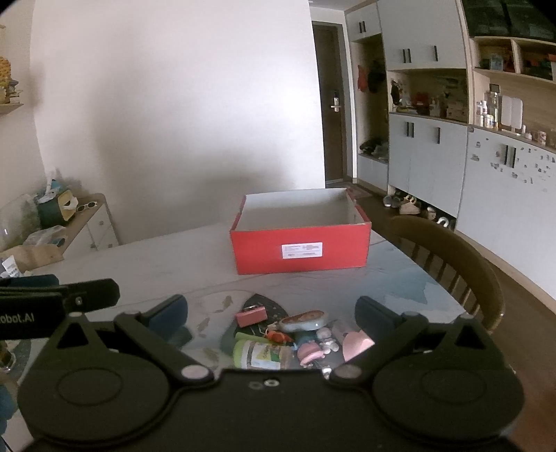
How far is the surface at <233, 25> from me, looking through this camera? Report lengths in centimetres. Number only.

96.9

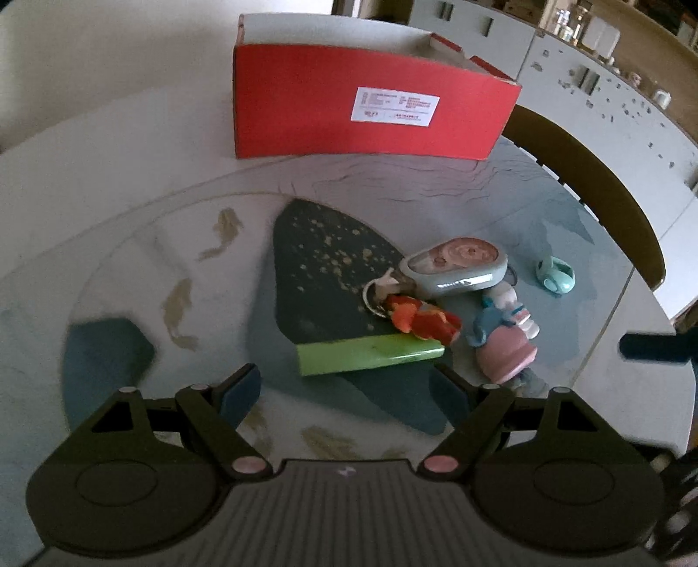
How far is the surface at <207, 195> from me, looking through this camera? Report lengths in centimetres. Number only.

22.6

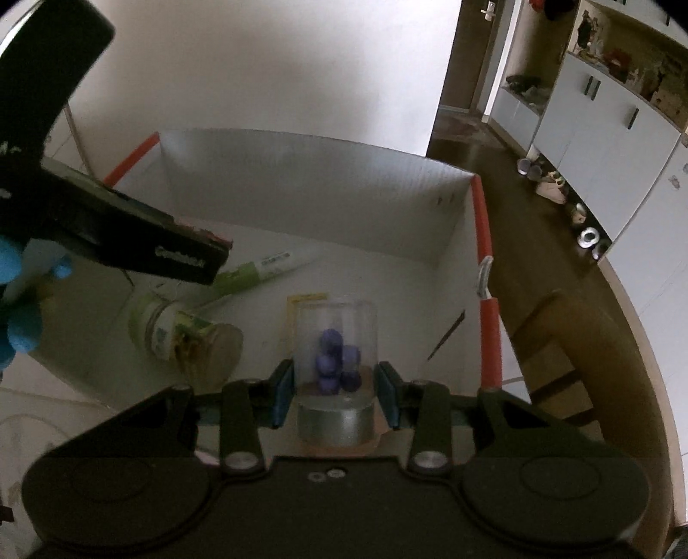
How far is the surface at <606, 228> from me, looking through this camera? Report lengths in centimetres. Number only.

126.8

